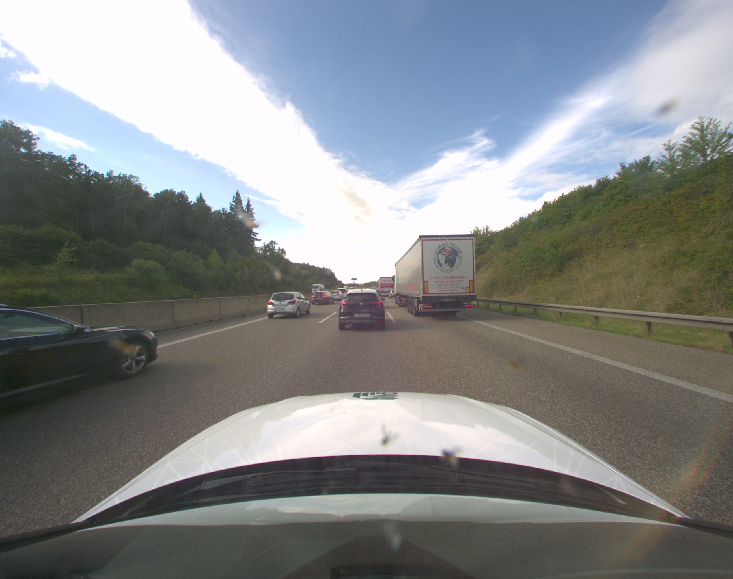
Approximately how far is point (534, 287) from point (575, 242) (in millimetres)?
7106

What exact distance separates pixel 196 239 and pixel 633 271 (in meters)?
92.3

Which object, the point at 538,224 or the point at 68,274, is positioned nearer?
the point at 68,274

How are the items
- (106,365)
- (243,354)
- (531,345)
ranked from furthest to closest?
(531,345) → (243,354) → (106,365)

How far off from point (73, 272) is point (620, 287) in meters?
51.4

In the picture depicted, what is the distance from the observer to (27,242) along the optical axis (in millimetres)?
32865

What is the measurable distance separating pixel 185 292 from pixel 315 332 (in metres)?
42.7

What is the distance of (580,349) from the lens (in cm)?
667

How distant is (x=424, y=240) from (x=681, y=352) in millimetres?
8662

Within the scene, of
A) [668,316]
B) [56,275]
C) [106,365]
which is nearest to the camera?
[106,365]

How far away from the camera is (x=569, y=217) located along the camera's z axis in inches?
1377

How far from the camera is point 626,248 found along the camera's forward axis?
61.8ft

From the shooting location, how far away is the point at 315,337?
351 inches

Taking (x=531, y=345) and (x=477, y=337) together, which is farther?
(x=477, y=337)

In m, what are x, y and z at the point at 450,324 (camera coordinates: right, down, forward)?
(3.41, 1.54, 11.81)

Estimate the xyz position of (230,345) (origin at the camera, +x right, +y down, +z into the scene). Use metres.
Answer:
(-4.01, 1.62, 7.77)

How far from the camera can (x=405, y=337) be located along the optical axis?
8.48m

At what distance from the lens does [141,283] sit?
118ft

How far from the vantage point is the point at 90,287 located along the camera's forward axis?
30.3 metres

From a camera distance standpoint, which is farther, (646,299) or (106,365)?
(646,299)

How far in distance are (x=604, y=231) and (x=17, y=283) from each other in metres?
50.5

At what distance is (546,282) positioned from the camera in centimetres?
2223

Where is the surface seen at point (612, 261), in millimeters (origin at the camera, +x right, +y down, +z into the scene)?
(15615, -1655, 17788)
